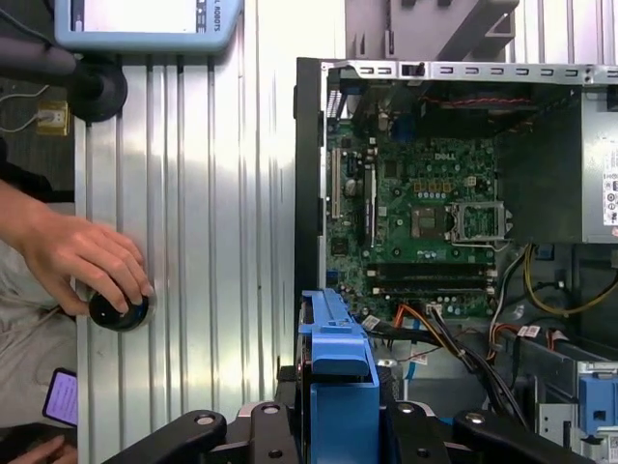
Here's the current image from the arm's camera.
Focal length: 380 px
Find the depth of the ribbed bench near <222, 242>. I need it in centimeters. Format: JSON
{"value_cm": 49.3}

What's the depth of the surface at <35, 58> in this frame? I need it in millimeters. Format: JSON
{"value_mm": 403}

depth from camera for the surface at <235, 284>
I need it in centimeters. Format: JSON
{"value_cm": 49.2}

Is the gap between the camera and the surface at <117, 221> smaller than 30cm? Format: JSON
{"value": false}

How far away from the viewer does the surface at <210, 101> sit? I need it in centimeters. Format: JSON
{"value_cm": 50.0}

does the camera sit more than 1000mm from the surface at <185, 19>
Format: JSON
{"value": false}

